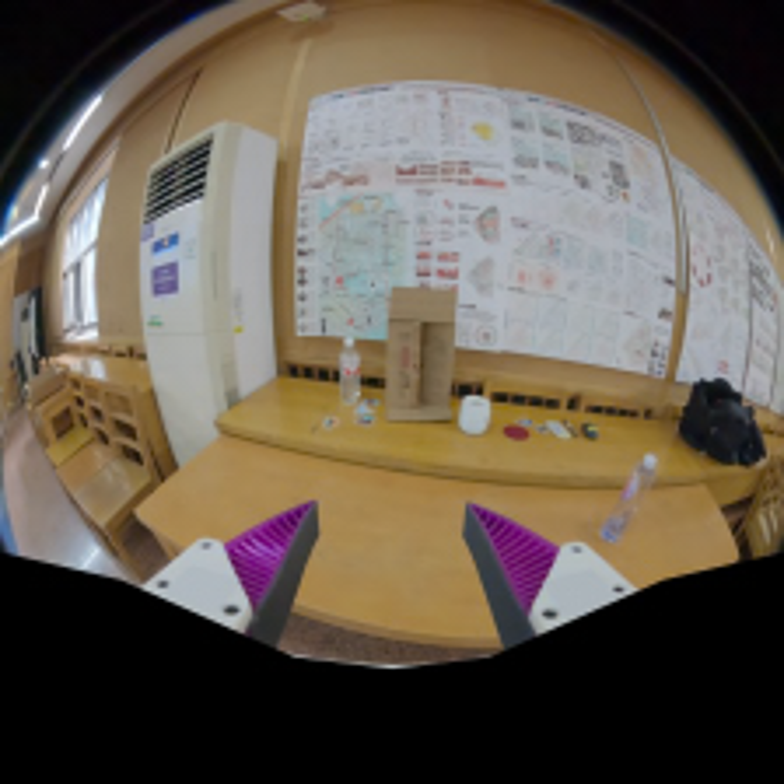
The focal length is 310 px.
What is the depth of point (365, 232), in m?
1.054
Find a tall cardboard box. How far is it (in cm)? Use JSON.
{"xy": [421, 337], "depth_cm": 100.5}
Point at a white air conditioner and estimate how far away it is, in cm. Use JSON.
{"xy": [204, 274], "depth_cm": 79.3}
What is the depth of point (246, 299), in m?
1.019
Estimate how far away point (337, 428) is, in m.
0.912
